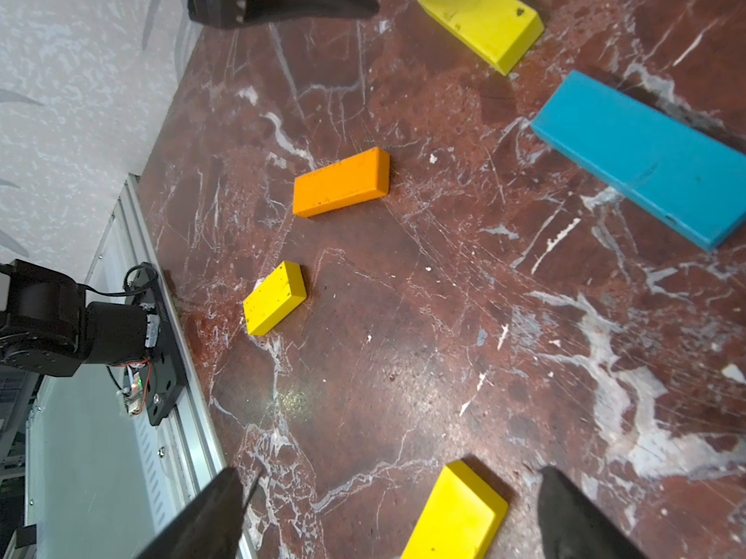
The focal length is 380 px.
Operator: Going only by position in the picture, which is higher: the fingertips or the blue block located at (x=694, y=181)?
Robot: The blue block located at (x=694, y=181).
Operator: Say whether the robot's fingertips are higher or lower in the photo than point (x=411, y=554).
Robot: Higher.
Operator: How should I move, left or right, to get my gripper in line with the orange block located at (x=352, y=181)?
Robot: Left.
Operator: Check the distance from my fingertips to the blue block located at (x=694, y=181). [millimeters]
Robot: Around 147 mm.
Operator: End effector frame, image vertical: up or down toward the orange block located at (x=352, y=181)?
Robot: Up.
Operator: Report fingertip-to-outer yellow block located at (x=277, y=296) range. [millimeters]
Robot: Around 218 mm.
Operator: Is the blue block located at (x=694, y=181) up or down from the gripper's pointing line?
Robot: Up.
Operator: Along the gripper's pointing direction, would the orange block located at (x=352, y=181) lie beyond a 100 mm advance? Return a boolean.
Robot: True
